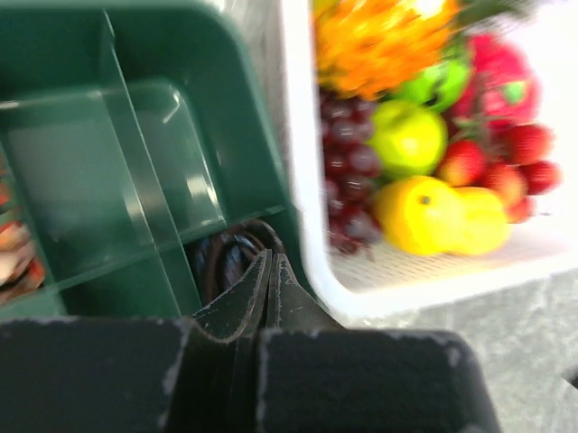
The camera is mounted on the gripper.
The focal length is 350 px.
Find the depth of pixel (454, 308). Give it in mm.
403 millimetres
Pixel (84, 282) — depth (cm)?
21.8 centimetres
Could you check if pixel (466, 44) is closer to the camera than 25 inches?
yes
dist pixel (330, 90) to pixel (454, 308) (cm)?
29.8 centimetres
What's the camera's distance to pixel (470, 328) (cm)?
41.6 centimetres
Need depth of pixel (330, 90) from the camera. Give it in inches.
9.5 inches
